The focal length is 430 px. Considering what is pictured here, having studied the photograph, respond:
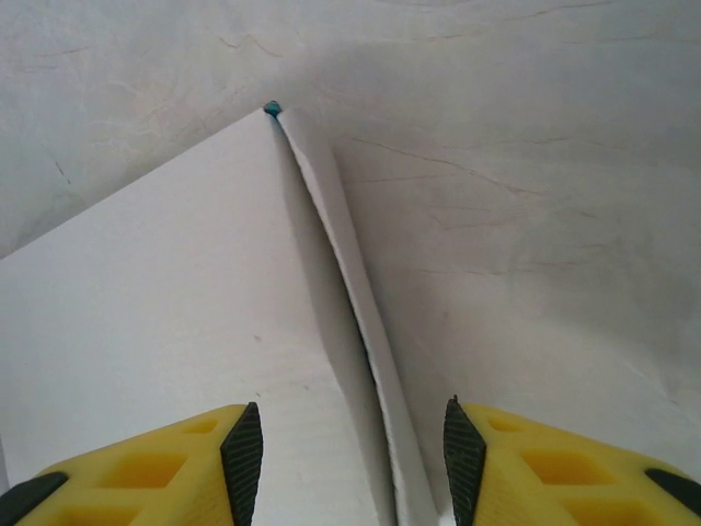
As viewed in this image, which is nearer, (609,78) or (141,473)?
(141,473)

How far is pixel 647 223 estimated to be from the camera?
107 millimetres

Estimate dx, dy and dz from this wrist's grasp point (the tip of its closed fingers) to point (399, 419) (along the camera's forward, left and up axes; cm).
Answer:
(3.5, -1.4, -1.1)

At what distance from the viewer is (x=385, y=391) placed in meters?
0.12

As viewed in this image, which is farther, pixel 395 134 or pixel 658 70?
pixel 395 134

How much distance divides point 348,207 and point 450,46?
0.06 meters

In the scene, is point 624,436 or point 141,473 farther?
point 624,436

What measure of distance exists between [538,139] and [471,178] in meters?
0.02

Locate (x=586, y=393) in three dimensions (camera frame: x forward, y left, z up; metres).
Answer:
(0.114, -0.065, -0.035)

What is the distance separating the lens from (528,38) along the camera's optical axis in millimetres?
117

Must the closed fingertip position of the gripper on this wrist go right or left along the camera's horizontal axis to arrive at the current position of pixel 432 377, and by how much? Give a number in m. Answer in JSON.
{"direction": "right", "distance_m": 0.026}

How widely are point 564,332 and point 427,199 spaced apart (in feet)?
0.18

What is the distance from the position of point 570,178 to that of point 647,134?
0.77 inches

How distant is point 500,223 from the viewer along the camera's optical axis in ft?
0.40

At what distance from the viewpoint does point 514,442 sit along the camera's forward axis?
0.231ft

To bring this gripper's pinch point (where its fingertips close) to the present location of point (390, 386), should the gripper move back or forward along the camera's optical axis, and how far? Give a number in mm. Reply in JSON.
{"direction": "forward", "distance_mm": 34}

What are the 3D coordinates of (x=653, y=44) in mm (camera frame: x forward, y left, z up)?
(105, -76, 54)

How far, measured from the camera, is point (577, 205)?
0.11 metres

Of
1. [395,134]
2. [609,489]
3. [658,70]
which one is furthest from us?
[395,134]

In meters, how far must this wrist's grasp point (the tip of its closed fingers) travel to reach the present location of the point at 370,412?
0.03

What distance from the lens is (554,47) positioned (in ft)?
0.38

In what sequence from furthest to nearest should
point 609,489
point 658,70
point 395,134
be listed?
point 395,134 → point 658,70 → point 609,489

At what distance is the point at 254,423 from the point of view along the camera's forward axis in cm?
8.7

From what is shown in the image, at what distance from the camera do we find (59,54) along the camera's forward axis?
0.22 meters

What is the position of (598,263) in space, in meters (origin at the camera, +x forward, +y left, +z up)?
(0.112, -0.066, 0.000)
